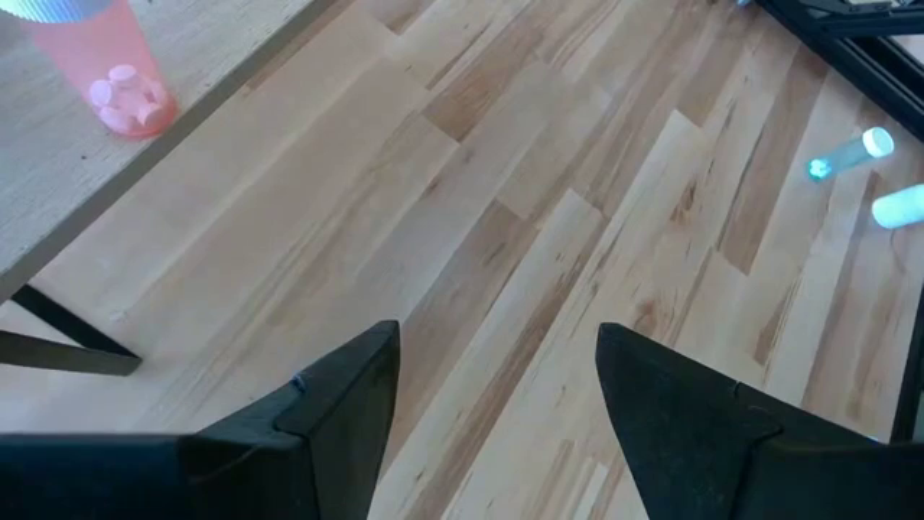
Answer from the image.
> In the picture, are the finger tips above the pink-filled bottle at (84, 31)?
no
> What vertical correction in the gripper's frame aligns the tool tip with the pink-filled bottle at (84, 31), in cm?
7.0 up
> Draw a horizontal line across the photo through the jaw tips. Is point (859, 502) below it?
yes
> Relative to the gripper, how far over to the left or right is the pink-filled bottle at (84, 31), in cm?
10.2 left
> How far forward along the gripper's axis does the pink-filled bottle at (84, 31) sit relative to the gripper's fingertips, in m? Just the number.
0.027
